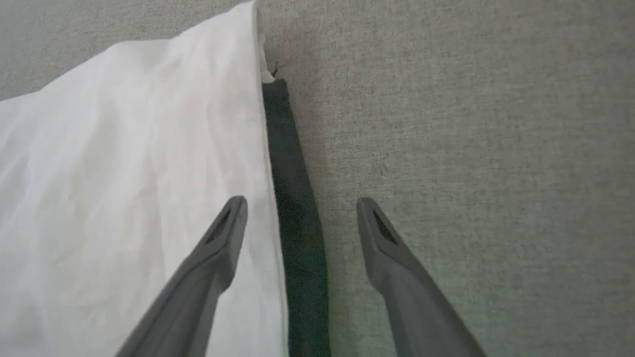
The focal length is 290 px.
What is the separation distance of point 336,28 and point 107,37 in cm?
17.5

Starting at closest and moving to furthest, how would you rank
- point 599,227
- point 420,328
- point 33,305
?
point 420,328
point 599,227
point 33,305

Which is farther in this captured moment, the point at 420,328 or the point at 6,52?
the point at 6,52

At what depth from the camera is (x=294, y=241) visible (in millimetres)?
127

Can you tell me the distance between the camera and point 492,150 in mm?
120

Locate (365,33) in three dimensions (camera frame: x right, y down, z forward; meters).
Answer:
(0.024, -0.074, 0.145)

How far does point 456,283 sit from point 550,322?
0.033m

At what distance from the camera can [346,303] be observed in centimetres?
12.3

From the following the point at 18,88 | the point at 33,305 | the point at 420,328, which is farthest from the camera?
the point at 18,88

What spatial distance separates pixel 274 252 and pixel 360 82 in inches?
3.47

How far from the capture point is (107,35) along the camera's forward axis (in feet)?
0.651

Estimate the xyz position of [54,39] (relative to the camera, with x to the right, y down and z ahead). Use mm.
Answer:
(-221, -117, 220)

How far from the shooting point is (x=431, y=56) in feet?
0.442

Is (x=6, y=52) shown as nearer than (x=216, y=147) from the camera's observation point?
No

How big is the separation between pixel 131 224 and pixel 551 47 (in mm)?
207

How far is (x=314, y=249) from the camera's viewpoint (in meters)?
0.126

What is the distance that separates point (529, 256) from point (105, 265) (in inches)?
7.24

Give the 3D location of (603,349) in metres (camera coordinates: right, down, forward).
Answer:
(0.098, 0.059, 0.100)

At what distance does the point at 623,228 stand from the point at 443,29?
0.107 meters

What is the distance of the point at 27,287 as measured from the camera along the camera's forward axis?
0.458 ft

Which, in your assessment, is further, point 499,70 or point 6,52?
point 6,52

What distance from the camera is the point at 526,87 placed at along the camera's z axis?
0.403 ft

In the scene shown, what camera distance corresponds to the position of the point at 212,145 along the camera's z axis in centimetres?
12.2
